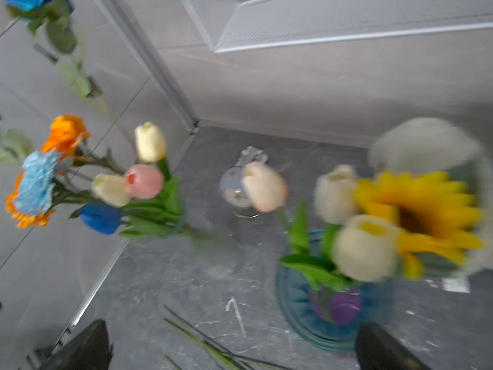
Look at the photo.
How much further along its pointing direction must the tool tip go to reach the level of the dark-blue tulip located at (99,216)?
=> 171 mm.
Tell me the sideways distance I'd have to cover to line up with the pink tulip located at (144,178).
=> 102 mm left.
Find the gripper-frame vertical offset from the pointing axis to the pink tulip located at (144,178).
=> 25 mm down.
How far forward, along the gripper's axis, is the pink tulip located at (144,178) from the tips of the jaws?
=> 182 mm.
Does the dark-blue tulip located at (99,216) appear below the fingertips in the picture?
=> No.
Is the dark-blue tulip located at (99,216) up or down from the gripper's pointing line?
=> Down.
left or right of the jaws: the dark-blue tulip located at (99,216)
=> Left.
